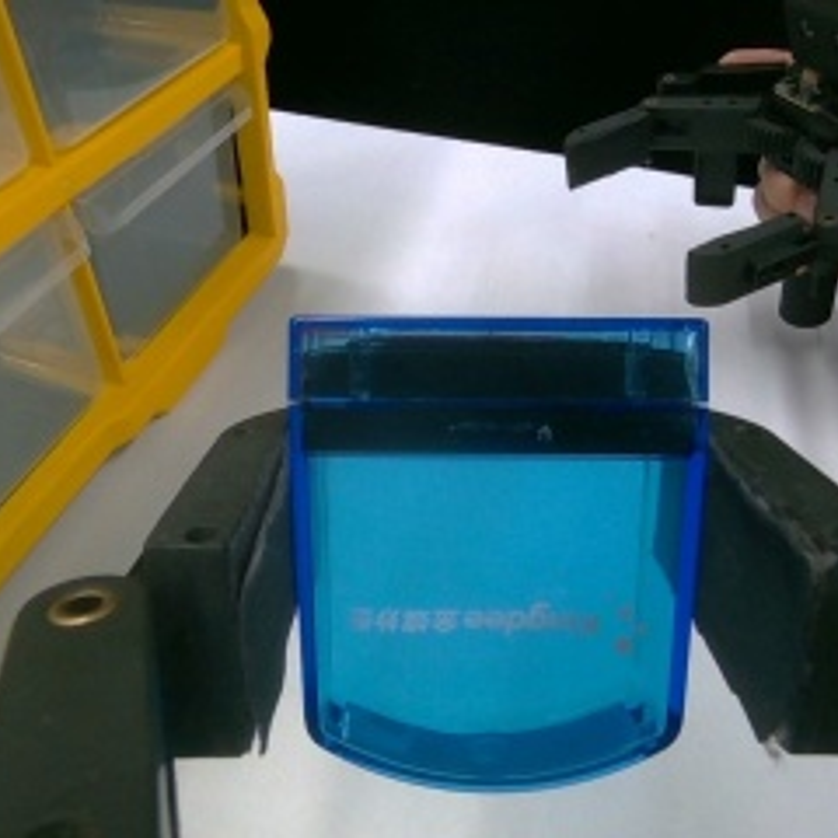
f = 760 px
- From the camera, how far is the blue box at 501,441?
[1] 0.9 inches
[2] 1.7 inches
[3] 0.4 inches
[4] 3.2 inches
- [4]
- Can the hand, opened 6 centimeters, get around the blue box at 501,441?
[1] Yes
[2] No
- [1]
